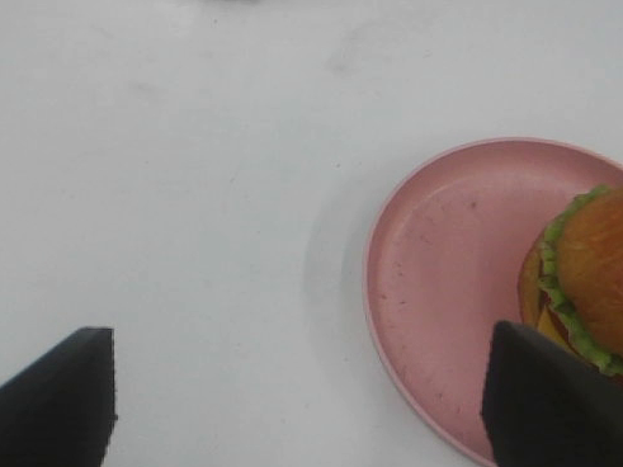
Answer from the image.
- What distance is pixel x=14, y=12 from the camera at? (Unit: m)
- 0.479 m.
- Estimate the camera's range to pixel x=226, y=128. (Unit: m)
- 0.442 m.
- I'm wondering how far pixel x=226, y=128 is from pixel x=514, y=131. (Unit: m)
- 0.205 m.
